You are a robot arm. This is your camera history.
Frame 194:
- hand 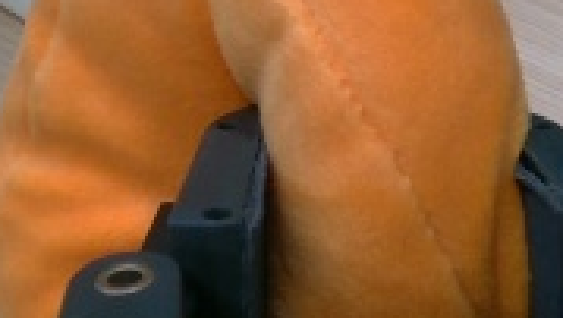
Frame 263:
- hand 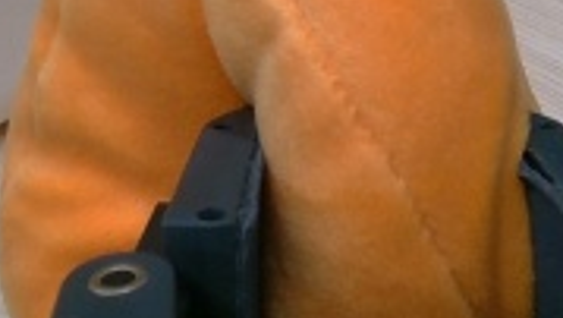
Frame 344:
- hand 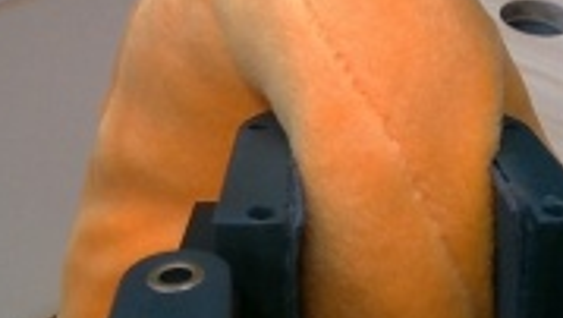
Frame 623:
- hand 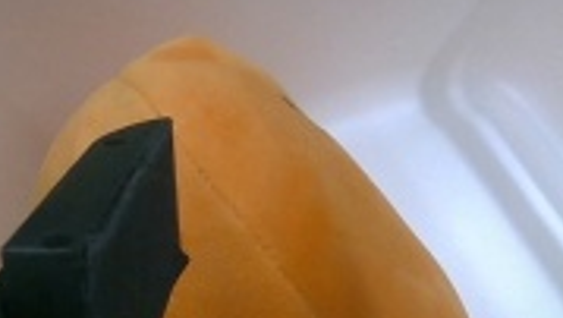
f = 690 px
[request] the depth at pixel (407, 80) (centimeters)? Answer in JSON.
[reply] {"estimate_cm": 30.9}
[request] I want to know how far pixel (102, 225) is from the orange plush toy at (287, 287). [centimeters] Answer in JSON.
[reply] {"estimate_cm": 6.3}
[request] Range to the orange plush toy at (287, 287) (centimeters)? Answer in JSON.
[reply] {"estimate_cm": 12.9}
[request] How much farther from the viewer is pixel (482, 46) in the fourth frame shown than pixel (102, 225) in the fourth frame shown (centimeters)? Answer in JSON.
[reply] {"estimate_cm": 22.9}
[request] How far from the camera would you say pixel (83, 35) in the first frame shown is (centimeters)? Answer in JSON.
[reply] {"estimate_cm": 9.4}
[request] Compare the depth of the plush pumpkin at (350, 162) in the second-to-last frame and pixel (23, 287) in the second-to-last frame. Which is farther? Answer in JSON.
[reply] {"estimate": "pixel (23, 287) in the second-to-last frame"}
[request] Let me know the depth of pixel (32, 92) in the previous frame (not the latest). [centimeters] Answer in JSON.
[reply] {"estimate_cm": 21.1}
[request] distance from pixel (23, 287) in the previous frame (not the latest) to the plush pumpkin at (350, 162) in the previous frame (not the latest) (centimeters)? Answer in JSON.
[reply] {"estimate_cm": 21.6}
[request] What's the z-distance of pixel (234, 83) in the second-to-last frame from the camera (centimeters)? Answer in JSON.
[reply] {"estimate_cm": 9.2}
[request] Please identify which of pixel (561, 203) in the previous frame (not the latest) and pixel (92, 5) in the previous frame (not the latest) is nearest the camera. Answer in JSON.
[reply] {"estimate": "pixel (561, 203) in the previous frame (not the latest)"}
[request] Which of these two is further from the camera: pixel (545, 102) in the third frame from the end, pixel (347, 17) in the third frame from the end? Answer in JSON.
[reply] {"estimate": "pixel (545, 102) in the third frame from the end"}
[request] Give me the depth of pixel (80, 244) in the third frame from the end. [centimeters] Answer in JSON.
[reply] {"estimate_cm": 10.3}
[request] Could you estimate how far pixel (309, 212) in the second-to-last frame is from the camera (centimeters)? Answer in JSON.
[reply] {"estimate_cm": 7.9}
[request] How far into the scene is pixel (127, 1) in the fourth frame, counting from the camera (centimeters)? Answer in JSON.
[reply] {"estimate_cm": 20.5}
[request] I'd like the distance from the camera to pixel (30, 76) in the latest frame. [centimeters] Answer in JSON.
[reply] {"estimate_cm": 20.5}
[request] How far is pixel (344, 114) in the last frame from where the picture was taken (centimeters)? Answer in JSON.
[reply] {"estimate_cm": 30.4}
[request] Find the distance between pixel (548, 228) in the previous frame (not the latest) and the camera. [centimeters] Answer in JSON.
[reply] {"estimate_cm": 6.9}
